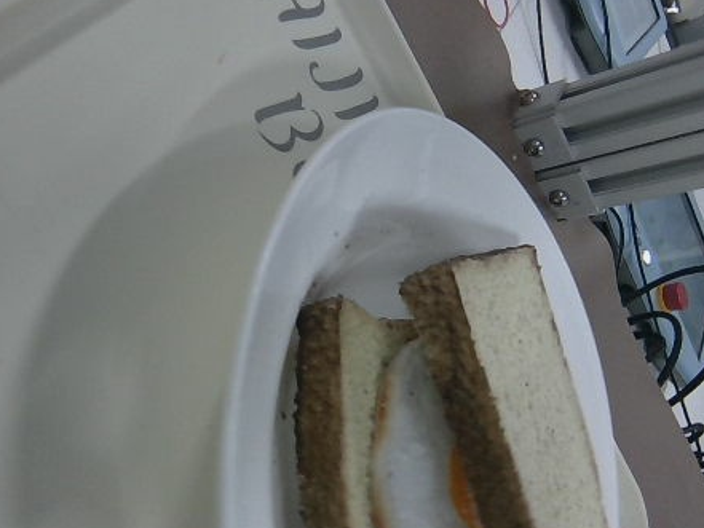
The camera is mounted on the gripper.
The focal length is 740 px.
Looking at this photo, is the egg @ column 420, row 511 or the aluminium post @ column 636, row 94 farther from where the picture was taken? the aluminium post
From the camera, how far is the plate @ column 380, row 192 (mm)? 238 mm
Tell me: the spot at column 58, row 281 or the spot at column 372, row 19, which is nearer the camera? the spot at column 58, row 281
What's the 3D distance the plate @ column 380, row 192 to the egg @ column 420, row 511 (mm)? 98 mm
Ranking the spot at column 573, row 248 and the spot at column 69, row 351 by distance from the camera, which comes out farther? the spot at column 573, row 248
